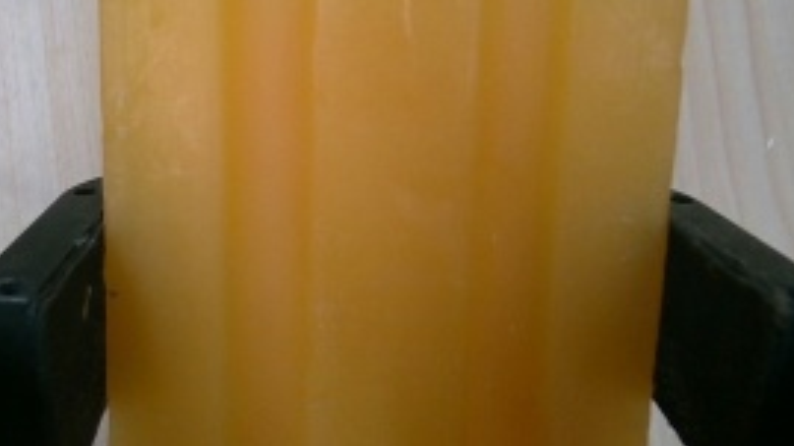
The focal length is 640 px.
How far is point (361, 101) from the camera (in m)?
0.07
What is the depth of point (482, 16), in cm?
7.2
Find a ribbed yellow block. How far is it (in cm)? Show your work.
Position in the image: (391, 208)
Edge pixels: (104, 191), (668, 191)
Size in pixels = 668 - 104 = 564 px
Actual size ≈ 6.7 cm
Depth = focal length * actual size / size in pixels = 640 * 6.7 / 564 = 7.6 cm
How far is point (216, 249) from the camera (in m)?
0.07
